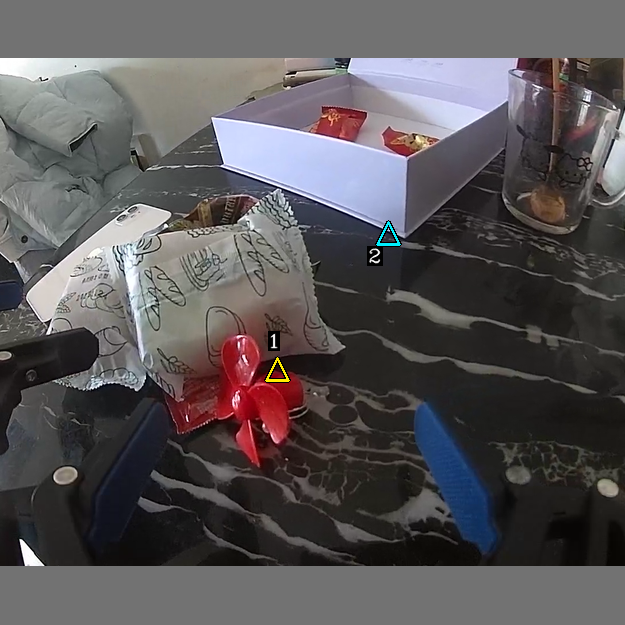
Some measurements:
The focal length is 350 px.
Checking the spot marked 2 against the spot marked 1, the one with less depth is the spot marked 1.
